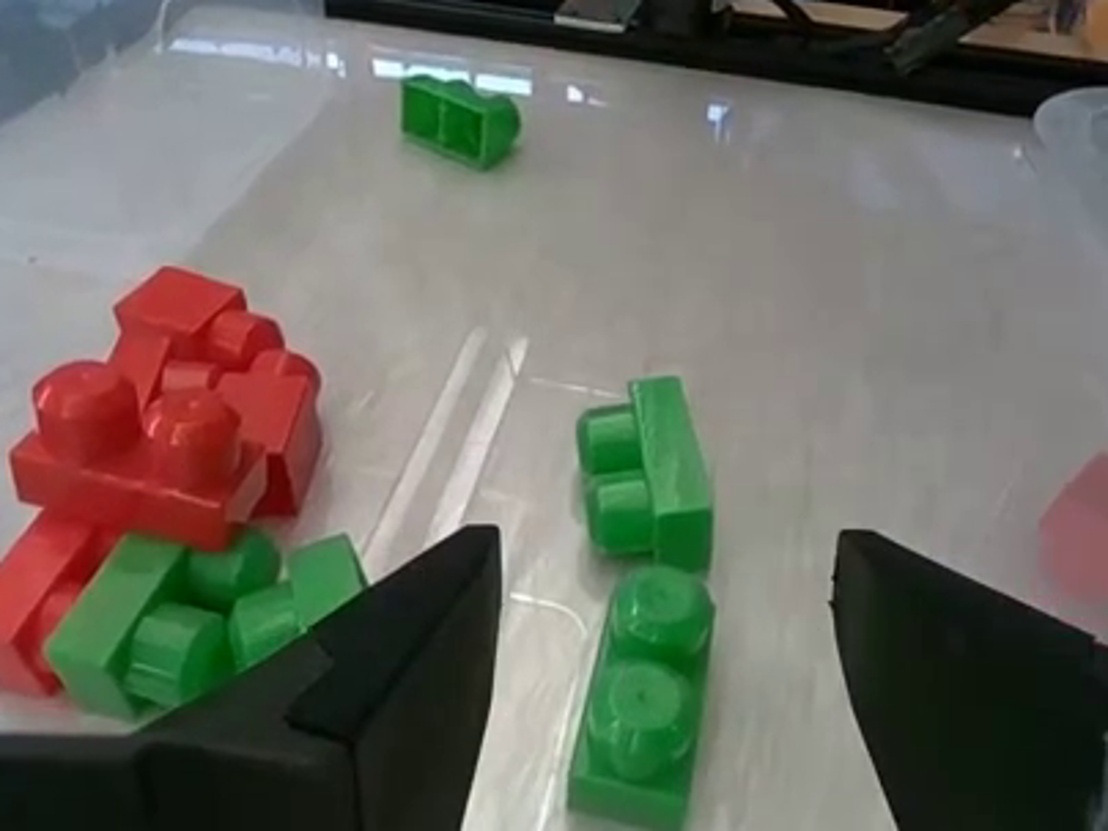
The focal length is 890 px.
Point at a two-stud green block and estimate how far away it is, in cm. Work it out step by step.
Position in the image: (464, 122)
Opposite edges: (405, 102), (514, 140)
Size in pixels = sqrt((514 - 405)^2 + (140 - 102)^2) = 115 px
Real size ≈ 6.7 cm
Depth = focal length * real size / size in pixels = 890 * 6.7 / 115 = 51.9 cm
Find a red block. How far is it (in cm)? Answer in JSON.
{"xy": [1, 626], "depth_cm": 24.2}
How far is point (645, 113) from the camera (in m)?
0.563
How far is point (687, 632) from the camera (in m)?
0.248
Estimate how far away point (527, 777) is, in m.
0.249
